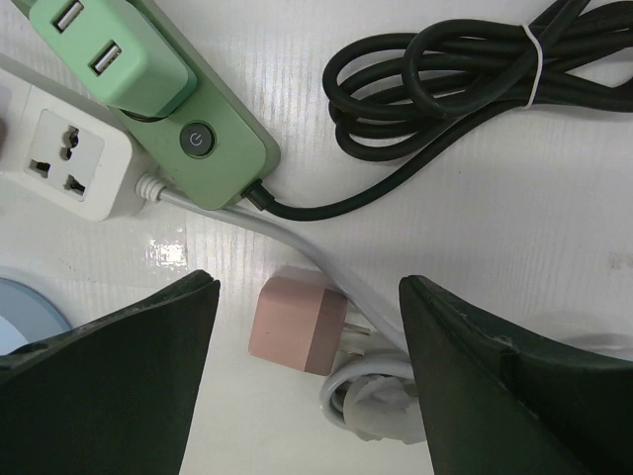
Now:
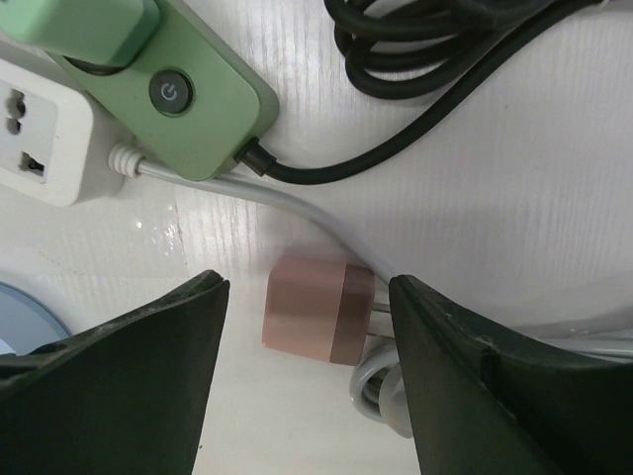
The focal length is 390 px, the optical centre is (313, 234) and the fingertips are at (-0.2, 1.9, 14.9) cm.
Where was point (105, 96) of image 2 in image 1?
[143, 137]
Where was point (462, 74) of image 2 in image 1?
[424, 146]
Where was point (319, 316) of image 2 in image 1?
[299, 331]
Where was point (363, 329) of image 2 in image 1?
[334, 345]
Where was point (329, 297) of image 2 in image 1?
[308, 315]
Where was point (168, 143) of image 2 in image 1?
[190, 178]
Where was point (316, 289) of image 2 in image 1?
[298, 308]
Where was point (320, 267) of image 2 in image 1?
[303, 290]
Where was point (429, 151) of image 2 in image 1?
[398, 202]
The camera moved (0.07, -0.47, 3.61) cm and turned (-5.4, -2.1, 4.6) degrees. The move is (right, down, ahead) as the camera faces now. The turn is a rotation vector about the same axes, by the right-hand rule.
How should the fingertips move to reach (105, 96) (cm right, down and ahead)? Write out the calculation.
In image 1: (143, 137)
Lens distortion: small
Corrected for the turn = (143, 137) rotated by (5.4, 2.1, -4.6) degrees = (147, 113)
Disparity in x = 147 - 105 = 42 px
Pixels from centre = 147 - 313 = -166 px
Depth = (focal length × move right - pixels from centre × move ahead) / disparity = (390 × 0.07 - (-166) × 3.61) / 42 = (27.3 - (-599.26)) / 42 = 626.56 / 42 = 14.9 cm
Right of the camera ≈ -8.1 cm
Down from the camera ≈ -5.3 cm
From the fingertips = (right, down, depth) - fingertips = (-8.1, -5.3, 14.9) - (-0.2, 1.9, 14.9) = (-7.9, -7.2, 0.0) cm
Between the fingers? no
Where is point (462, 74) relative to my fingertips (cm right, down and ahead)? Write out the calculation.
In image 1: (424, 146)
Lens distortion: small
Corrected for the turn = (424, 146) rotated by (5.4, 2.1, -4.6) degrees = (434, 96)
Disparity in x = 434 - 462 = -28 px
Pixels from centre = 434 - 313 = 121 px
Depth = (focal length × move right - pixels from centre × move ahead) / disparity = (390 × 0.07 - 121 × 3.61) / (-28) = (27.3 - 436.81) / (-28) = -409.51 / (-28) = 14.6 cm
Right of the camera = (x - centre x) × depth / focal length = (462 - 313) × 14.6 / 390 = 5.6 cm
Down from the camera = (y - centre y) × depth / focal length = (74 - 234) × 14.6 / 390 = -6.0 cm
From the fingertips = (right, down, depth) - fingertips = (5.6, -6.0, 14.6) - (-0.2, 1.9, 14.9) = (5.8, -7.9, -0.3) cm
Between the fingers? no
